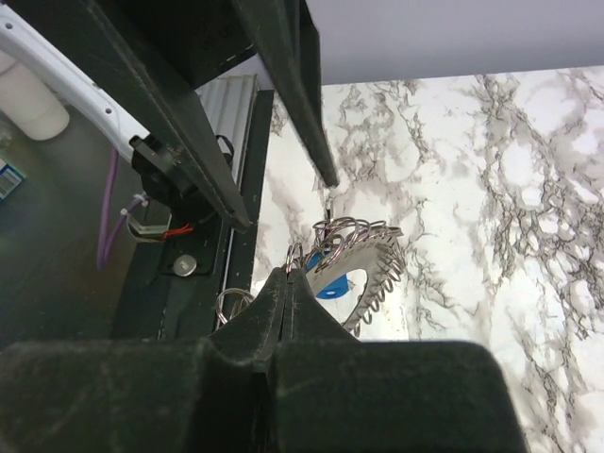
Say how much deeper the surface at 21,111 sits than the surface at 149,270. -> Estimated 0.11 m.
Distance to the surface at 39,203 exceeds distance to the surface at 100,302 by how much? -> The surface at 39,203 sits 0.10 m further back.
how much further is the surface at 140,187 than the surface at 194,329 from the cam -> 0.12 m farther.
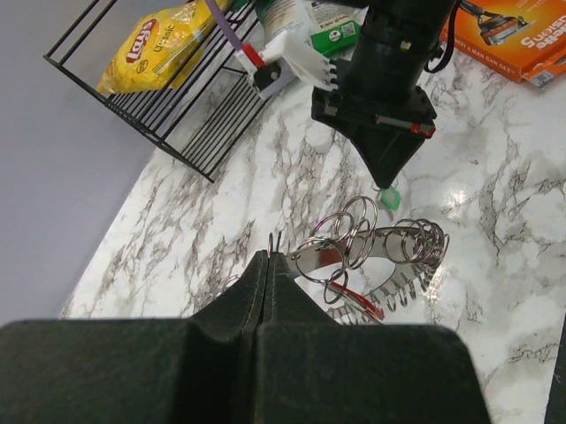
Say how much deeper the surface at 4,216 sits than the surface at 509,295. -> Estimated 0.22 m.
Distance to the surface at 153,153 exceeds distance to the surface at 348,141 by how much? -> The surface at 153,153 sits 0.22 m further back.
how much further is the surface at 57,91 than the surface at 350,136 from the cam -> 0.26 m farther.
